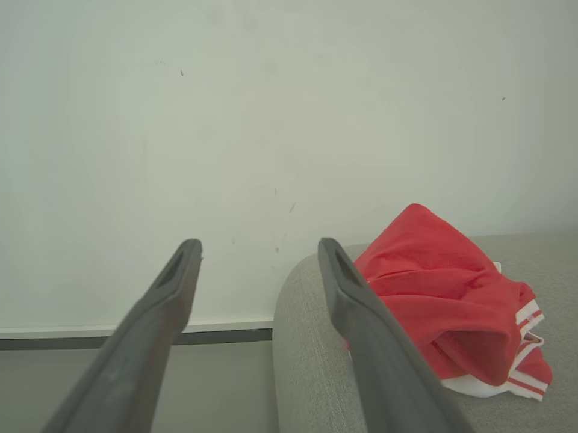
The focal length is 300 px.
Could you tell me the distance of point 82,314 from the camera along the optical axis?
0.582 meters

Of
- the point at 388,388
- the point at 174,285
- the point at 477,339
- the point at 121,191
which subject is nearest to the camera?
the point at 388,388

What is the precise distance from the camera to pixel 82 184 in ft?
1.609

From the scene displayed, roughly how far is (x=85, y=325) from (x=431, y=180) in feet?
2.547

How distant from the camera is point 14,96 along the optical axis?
429 millimetres

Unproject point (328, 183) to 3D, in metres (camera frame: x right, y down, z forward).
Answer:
(0.070, -0.059, 0.537)

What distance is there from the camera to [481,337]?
167 mm

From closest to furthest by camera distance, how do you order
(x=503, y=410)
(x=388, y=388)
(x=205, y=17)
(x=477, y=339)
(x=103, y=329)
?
(x=388, y=388) → (x=477, y=339) → (x=503, y=410) → (x=205, y=17) → (x=103, y=329)

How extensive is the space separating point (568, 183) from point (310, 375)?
0.648 m

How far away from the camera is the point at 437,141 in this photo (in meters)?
0.530

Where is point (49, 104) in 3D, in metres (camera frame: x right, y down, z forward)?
(-0.381, -0.179, 0.440)

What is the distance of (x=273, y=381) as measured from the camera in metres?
0.564

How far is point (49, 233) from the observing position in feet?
1.684

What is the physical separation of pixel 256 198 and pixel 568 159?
1.940 feet

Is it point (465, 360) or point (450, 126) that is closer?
point (465, 360)

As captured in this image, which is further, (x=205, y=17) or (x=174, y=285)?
(x=205, y=17)

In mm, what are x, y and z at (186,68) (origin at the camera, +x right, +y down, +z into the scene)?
(-156, -225, 446)

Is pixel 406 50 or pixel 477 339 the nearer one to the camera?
pixel 477 339

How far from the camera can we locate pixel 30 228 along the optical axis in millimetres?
506

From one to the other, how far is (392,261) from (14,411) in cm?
73.6

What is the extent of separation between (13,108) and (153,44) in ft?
0.836

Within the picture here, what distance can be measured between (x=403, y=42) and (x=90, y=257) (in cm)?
66.5

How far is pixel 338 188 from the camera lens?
0.543 meters
